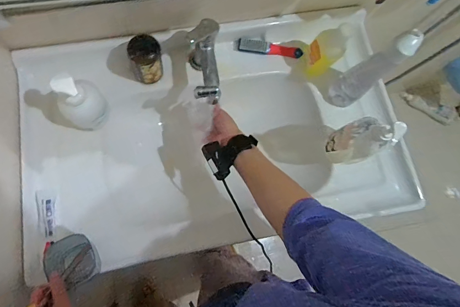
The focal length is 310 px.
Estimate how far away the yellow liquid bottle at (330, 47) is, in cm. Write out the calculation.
Endpoints: (305, 67), (350, 29)
Actual size ≈ 12.7 cm
Size in pixels = √((350 − 305)² + (67 − 29)²) = 59 px
Distance = focal length × actual size / size in pixels = 310 × 12.7 / 59 = 66.7 cm
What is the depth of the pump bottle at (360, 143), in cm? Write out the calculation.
Endpoints: (329, 159), (403, 123)
Actual size ≈ 15.8 cm
Size in pixels = √((403 − 329)² + (159 − 123)²) = 82 px
Distance = focal length × actual size / size in pixels = 310 × 15.8 / 82 = 59.7 cm
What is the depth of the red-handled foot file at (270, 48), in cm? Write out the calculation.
Endpoints: (237, 44), (303, 53)
Actual size ≈ 16.2 cm
Size in pixels = √((303 − 237)² + (53 − 44)²) = 67 px
Distance = focal length × actual size / size in pixels = 310 × 16.2 / 67 = 75.0 cm
